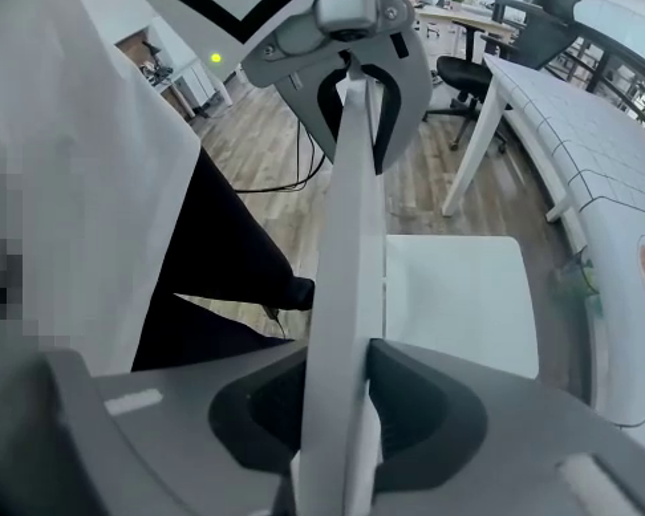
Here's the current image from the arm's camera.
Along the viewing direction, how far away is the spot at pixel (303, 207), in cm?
About 117.1 centimeters from the camera.
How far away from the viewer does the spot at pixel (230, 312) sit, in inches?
Roughly 40.6 inches from the viewpoint.
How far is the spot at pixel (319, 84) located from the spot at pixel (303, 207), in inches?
Close to 42.7 inches.
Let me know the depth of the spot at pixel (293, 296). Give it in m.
Roughly 0.675 meters.
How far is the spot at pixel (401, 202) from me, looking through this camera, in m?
Its depth is about 1.035 meters.
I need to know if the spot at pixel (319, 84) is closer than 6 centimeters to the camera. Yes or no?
no
